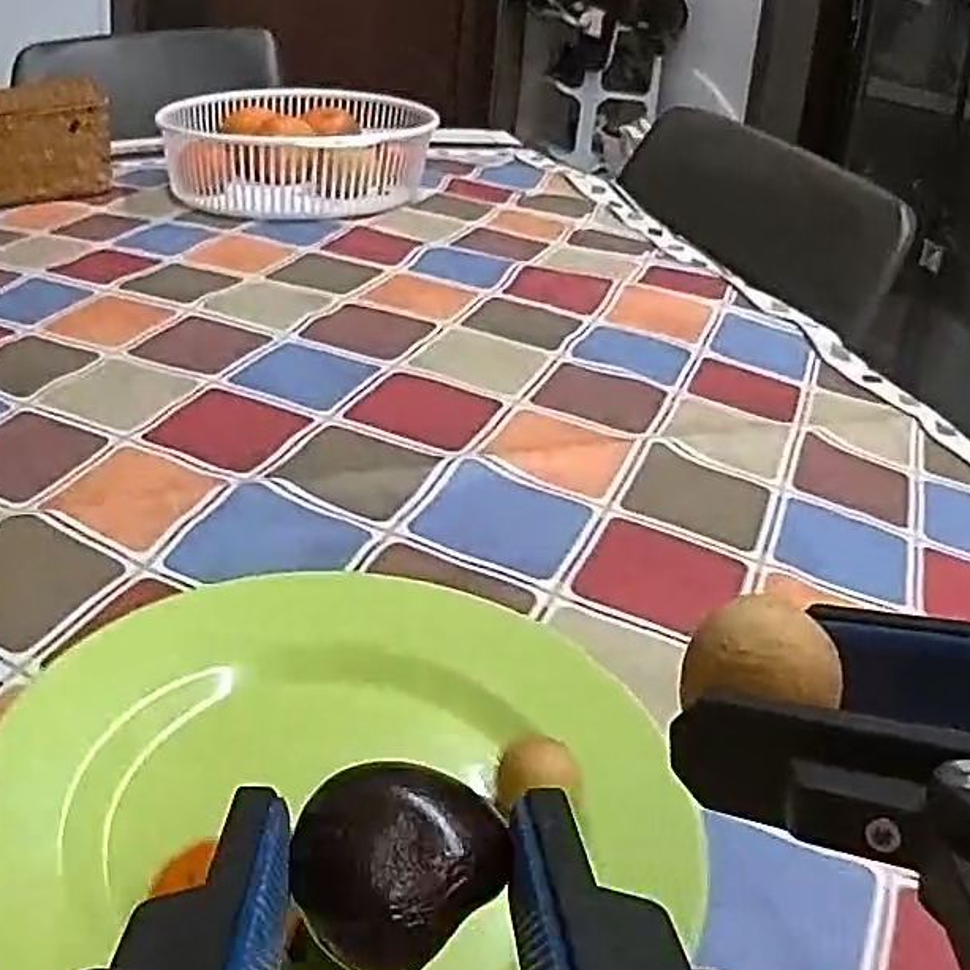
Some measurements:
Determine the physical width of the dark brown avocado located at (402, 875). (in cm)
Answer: Around 2.8 cm.
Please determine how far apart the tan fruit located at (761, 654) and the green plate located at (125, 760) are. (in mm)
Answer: Around 217 mm.
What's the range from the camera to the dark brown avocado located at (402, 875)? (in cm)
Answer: Around 11.3 cm.
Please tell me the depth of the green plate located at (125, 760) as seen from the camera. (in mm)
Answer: Around 298 mm.
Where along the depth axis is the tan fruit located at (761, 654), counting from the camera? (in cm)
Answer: Around 14.2 cm.
